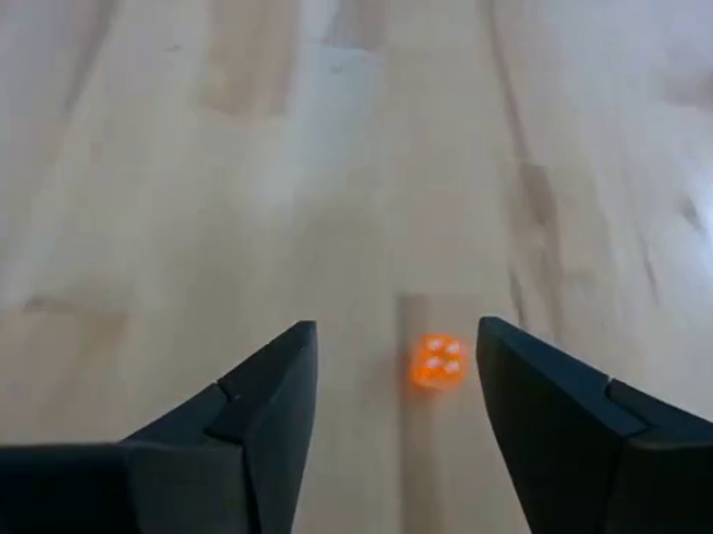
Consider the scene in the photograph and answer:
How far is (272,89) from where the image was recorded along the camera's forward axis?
213 millimetres

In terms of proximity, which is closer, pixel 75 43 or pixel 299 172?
pixel 299 172

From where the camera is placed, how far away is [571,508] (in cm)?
6.9

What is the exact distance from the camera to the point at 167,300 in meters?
0.16

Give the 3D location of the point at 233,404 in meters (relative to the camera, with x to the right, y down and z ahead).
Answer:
(-0.017, 0.019, 0.068)

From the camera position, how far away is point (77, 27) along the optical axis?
221 millimetres

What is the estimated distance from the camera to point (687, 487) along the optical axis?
47mm

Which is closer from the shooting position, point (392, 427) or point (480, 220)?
point (392, 427)

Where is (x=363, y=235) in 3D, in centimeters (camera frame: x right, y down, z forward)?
(0.3, -1.2, 18.1)

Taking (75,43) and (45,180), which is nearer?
(45,180)

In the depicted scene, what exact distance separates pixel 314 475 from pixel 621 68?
0.799 ft

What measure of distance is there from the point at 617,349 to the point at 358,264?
0.10 metres

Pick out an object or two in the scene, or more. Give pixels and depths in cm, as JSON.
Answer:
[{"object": "tiny orange die", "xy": [437, 361], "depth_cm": 15.3}]

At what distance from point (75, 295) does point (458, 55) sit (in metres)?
0.20

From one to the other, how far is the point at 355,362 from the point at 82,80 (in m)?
0.17

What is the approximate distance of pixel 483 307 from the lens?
0.560 ft

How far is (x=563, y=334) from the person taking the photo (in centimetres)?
16.9

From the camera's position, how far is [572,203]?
0.20 m
